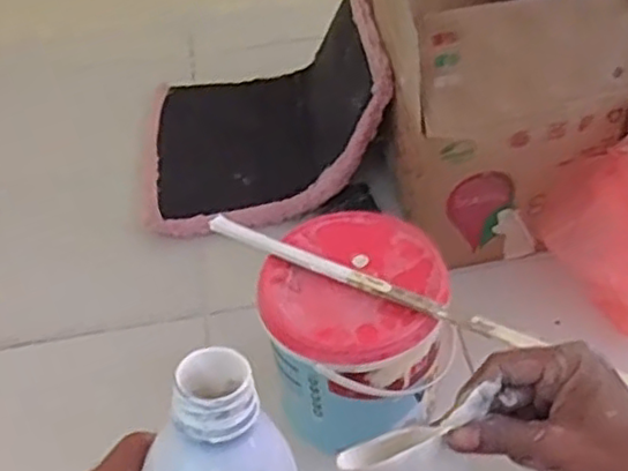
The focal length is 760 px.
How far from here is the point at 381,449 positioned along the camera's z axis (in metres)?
0.439

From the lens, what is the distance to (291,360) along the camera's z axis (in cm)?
72.7

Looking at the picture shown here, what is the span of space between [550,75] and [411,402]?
1.227 feet

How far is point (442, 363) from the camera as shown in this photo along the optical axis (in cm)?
81.2

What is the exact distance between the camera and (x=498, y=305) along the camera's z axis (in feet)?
3.202

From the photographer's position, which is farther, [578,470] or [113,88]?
[113,88]

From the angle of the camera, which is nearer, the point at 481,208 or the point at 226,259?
the point at 481,208

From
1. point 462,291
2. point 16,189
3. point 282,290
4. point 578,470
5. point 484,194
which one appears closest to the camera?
point 578,470

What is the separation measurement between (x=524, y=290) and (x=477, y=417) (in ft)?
1.809

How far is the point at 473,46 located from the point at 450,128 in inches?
3.52

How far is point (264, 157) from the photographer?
120.2 centimetres

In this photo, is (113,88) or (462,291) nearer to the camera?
(462,291)

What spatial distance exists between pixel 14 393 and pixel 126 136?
1.427 feet

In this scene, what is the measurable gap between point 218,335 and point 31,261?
0.285 meters

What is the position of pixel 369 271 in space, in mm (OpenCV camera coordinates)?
(56, 36, 758)

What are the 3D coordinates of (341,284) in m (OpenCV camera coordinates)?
(0.026, 0.047, 0.730)

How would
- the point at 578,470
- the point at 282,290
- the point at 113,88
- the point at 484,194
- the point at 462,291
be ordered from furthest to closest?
1. the point at 113,88
2. the point at 462,291
3. the point at 484,194
4. the point at 282,290
5. the point at 578,470

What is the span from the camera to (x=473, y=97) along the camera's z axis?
31.72 inches

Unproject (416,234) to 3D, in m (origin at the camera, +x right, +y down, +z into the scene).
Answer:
(0.105, -0.001, 0.780)

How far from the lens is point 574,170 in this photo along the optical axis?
2.849 feet

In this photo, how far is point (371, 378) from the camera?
0.717m

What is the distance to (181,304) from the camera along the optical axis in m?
0.984

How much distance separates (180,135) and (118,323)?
1.198 ft
